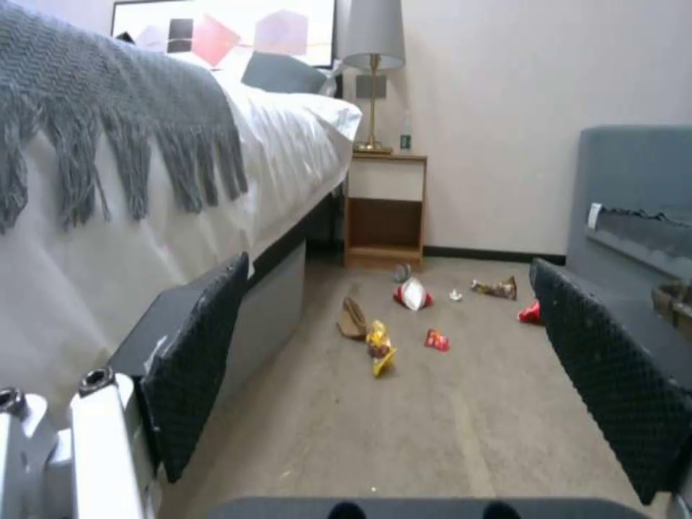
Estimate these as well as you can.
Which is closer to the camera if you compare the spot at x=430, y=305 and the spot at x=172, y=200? spot at x=172, y=200
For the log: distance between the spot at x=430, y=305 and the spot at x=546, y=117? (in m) 1.04
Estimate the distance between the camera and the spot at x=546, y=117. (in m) 1.74
